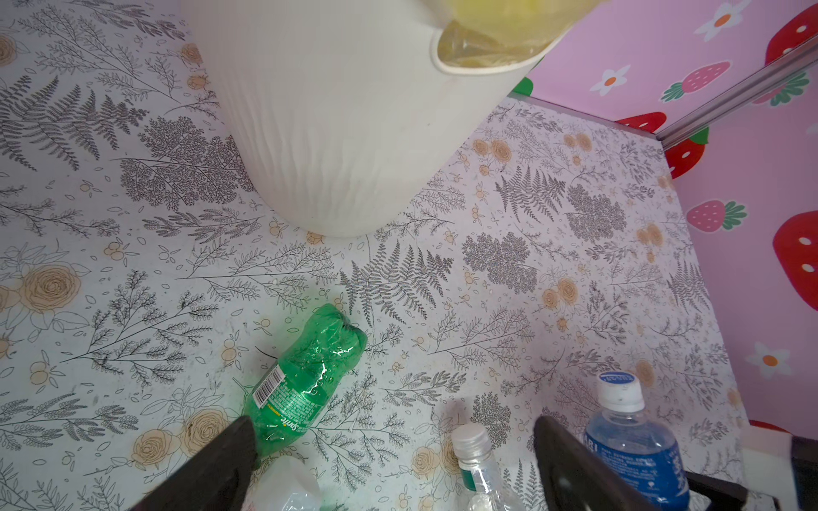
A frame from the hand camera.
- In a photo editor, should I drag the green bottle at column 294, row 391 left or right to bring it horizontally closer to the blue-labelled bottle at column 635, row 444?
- Right
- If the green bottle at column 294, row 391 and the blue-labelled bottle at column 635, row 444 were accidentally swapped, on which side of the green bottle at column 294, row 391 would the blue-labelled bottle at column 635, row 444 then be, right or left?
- Left
